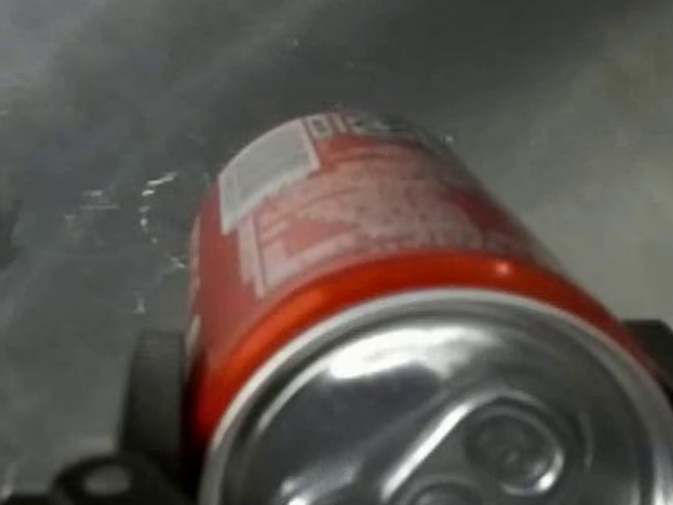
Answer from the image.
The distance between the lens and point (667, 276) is 33.5 cm.
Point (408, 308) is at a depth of 14.5 cm.
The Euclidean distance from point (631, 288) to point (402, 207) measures 18.0 cm.
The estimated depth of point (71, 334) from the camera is 33.0 cm.
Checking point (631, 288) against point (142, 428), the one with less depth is point (142, 428).
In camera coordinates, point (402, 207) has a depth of 16.9 cm.
